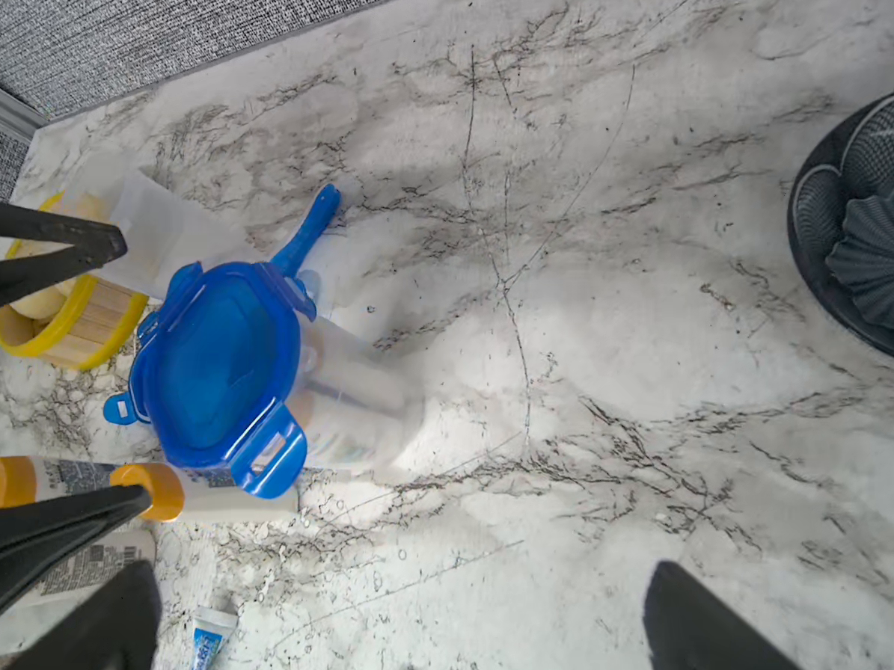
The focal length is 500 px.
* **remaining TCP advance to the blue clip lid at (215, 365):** 12.3 cm.
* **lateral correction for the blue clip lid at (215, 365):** Left.
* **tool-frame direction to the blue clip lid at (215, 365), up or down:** Down.
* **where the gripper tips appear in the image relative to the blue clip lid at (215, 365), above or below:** Below.
